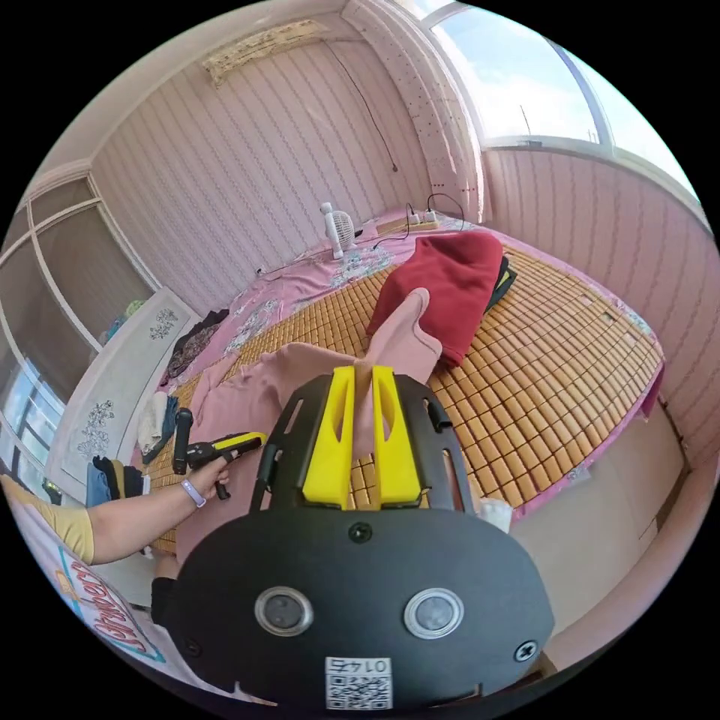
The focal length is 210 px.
> Which is closer to the camera if you compare the point at 332,313 and the point at 380,527?
the point at 380,527
> So how far away from us is the point at 297,187 in this picture?
1.237 m
> the point at 342,349 further from lens than the point at 525,516
yes
> Need depth of the point at 484,324 from the camera.
0.410 m
> Tell me the distance from the viewpoint to the point at 267,372.
0.593 m
> how far apart the point at 297,187 and the point at 484,324
1.718 m
